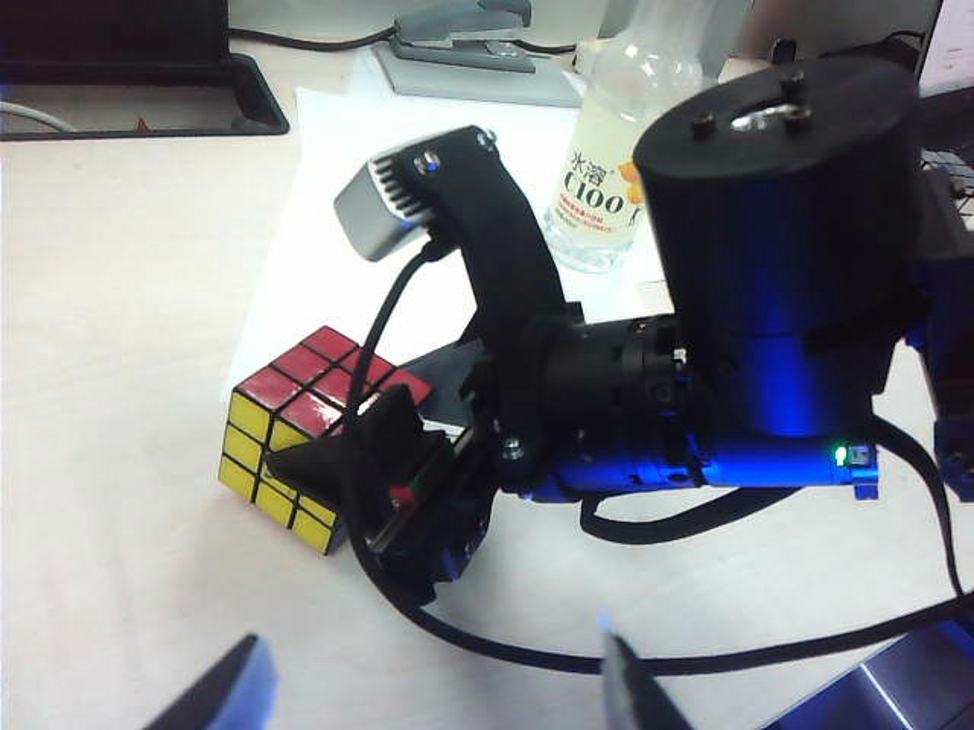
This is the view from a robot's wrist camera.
Question: Hey, can you tell whether the gripper is left or right of the bottle in this picture?
Answer: left

Question: State which way the cube seen at (x=289, y=403) must move sideways for it to be horizontally centred in the photo.
Answer: right

Question: Relative to the photo, should the cube seen at (x=289, y=403) be pushed down or up so it arrives at the bottle?
Answer: up

Question: Assess: does a 10 inches forward motion of the gripper leave the fingertips short of the bottle? Yes or no?
Answer: yes

Question: If the bottle stays put, does the cube seen at (x=289, y=403) need a nudge closer to the camera or farther from the camera to meet it?
Answer: farther

